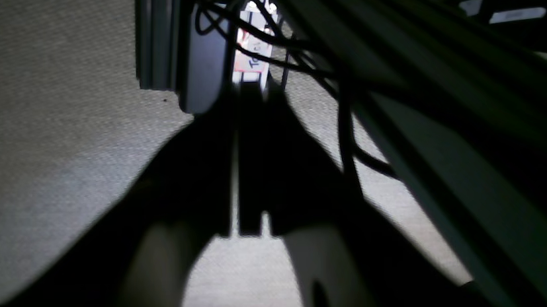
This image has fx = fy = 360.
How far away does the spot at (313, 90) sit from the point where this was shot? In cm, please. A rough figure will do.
About 71 cm.
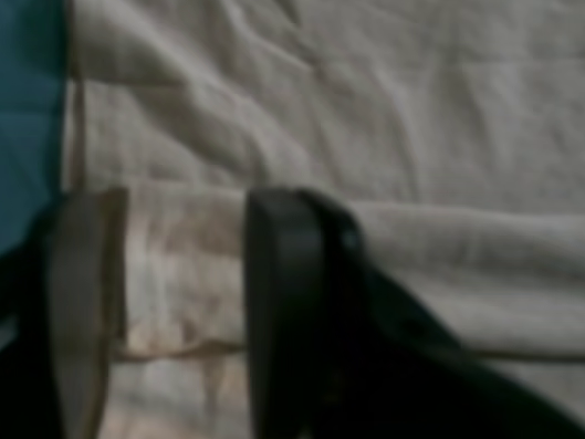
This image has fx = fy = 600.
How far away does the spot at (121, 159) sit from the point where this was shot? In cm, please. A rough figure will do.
About 22 cm.
